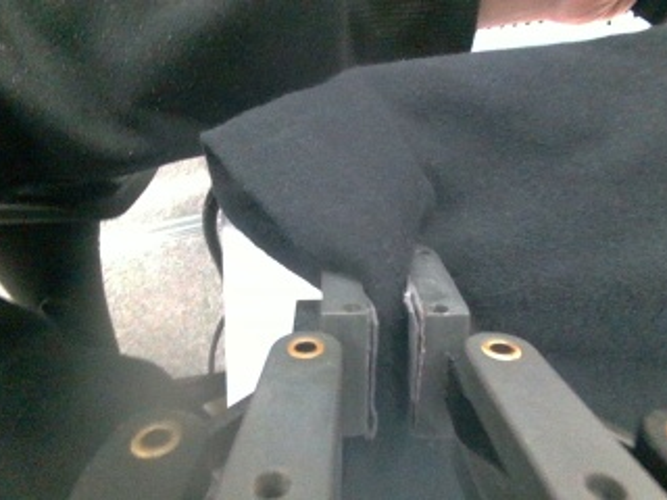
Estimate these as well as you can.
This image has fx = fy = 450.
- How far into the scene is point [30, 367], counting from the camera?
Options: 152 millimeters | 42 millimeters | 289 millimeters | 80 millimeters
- 289 millimeters
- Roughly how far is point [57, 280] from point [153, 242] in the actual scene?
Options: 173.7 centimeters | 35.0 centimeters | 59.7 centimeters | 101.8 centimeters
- 101.8 centimeters
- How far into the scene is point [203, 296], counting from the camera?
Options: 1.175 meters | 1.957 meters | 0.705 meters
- 1.175 meters
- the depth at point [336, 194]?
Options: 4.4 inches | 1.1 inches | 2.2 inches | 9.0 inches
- 4.4 inches
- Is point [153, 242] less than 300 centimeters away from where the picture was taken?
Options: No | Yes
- Yes
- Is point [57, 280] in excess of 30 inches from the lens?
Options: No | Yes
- No
